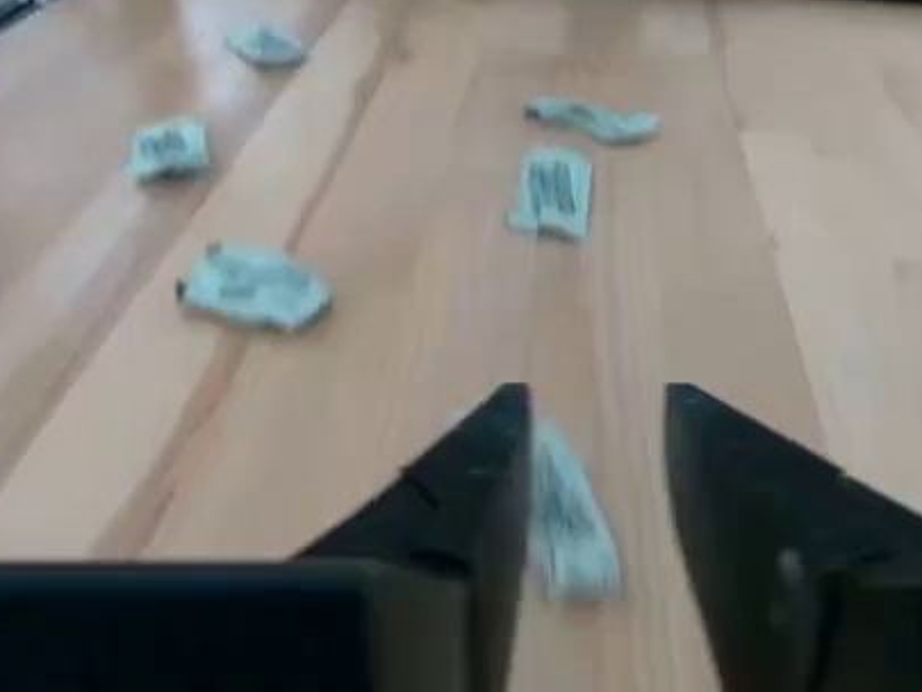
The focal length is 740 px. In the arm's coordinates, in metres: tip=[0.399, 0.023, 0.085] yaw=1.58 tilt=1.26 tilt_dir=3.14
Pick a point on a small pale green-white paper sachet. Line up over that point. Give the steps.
Small pale green-white paper sachet: at (249, 283)
Where the gripper would land: (557, 685)
Gap right in the image ≈ -0.104 m
Gap up in the image ≈ 0.129 m
Image right, in the arm's axes = (cos(yaw), sin(yaw)) = (cos(1.58), sin(1.58)) = (-0.009, 1.000)
Image up, in the arm's axes = (-sin(yaw), cos(yaw)) = (-1.000, -0.009)
Move = gap right · image right + gap up · image up = -0.104 · (-0.009, 1.000) + 0.129 · (-1.000, -0.009) = (-0.128, -0.105) m
New position = tip + move = (0.399, 0.023) + (-0.128, -0.105) = (0.271, -0.082) m
Length of the move = √((-0.128)² + (-0.105)²) = 0.166 m
Already lined up (within 0.02 m)? 0.166 ≥ 0.02, so no
